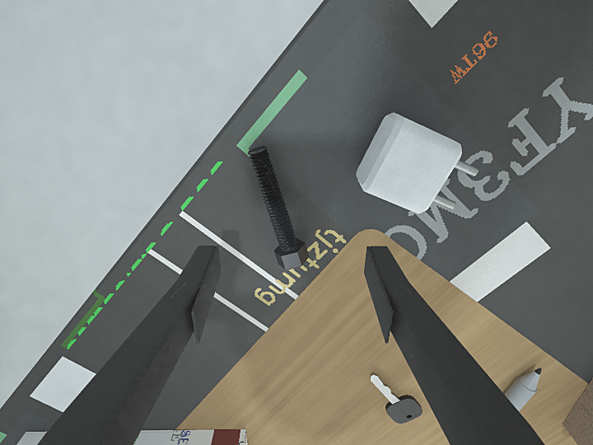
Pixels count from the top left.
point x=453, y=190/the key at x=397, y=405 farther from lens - The key at x=397, y=405
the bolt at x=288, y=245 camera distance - 7.3 inches
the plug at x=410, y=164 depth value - 6.1 inches
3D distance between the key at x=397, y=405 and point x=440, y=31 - 9.4 inches
